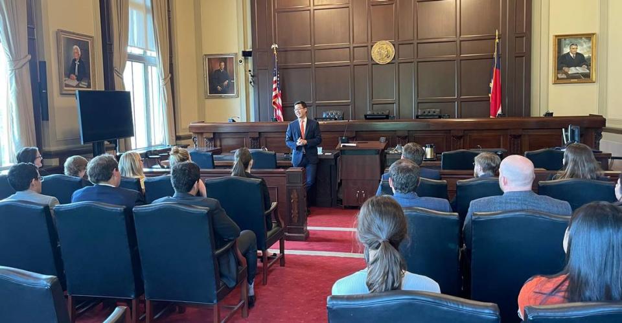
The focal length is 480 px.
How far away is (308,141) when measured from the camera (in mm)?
6457

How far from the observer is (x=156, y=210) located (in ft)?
9.20

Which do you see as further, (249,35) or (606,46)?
(249,35)

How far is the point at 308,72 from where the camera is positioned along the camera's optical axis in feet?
37.0

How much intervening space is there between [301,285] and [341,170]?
9.81 feet

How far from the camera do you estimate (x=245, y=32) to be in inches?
448

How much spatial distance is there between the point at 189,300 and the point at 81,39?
232 inches

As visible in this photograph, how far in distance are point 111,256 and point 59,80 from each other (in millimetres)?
4927

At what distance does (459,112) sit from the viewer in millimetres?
10609

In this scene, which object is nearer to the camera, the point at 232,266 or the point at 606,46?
the point at 232,266

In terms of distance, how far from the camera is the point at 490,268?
247 centimetres

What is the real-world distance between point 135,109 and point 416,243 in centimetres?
772

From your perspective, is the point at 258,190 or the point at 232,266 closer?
the point at 232,266

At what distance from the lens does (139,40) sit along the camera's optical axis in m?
9.27

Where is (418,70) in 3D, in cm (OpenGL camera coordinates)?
(238, 202, -1074)

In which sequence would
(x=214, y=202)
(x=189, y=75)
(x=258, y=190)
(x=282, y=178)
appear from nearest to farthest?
1. (x=214, y=202)
2. (x=258, y=190)
3. (x=282, y=178)
4. (x=189, y=75)

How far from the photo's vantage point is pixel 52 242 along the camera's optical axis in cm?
301

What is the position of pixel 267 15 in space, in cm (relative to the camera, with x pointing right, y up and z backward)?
(-100, 339, -1128)

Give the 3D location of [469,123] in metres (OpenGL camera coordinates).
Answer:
(2.62, 0.62, -8.02)

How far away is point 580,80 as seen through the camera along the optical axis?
9.94 meters

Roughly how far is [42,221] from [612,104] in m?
9.76

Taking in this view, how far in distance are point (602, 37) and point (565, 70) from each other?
875 millimetres

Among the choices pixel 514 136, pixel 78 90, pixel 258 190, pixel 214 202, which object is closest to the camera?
pixel 214 202
